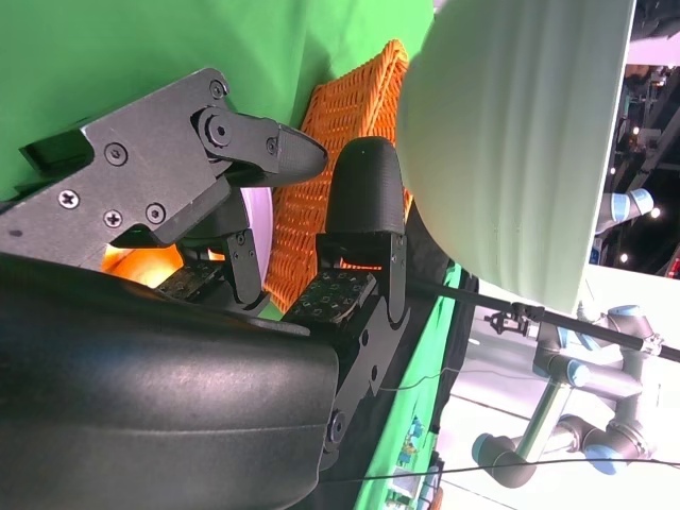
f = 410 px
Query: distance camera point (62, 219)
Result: Approximately 9.0 centimeters.
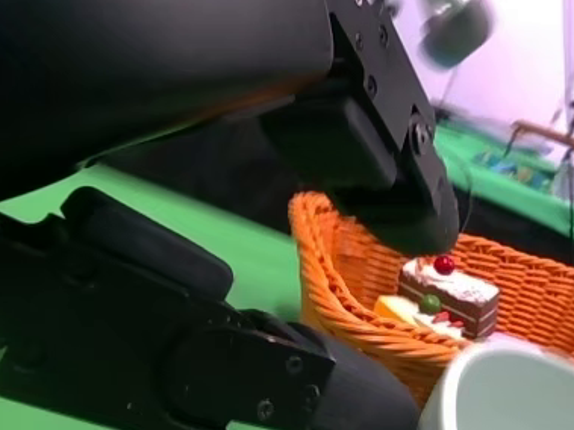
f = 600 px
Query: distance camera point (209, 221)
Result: Approximately 54.0 centimeters.
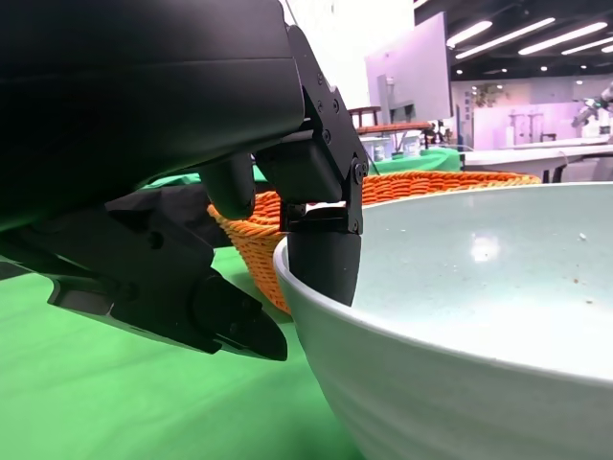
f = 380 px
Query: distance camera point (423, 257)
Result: Approximately 21.4 centimeters.
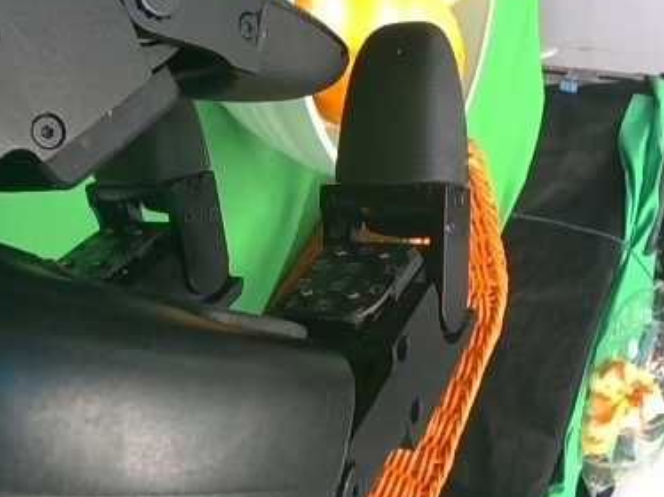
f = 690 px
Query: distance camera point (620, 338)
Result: Approximately 102.4 centimeters.
